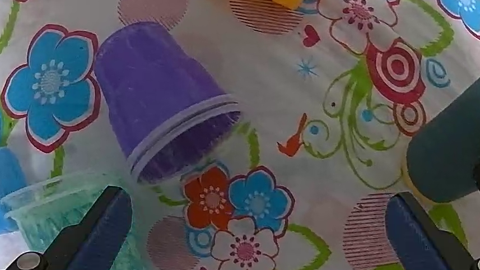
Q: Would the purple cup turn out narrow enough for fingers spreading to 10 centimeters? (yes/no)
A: Yes.
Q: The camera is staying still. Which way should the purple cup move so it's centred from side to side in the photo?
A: right
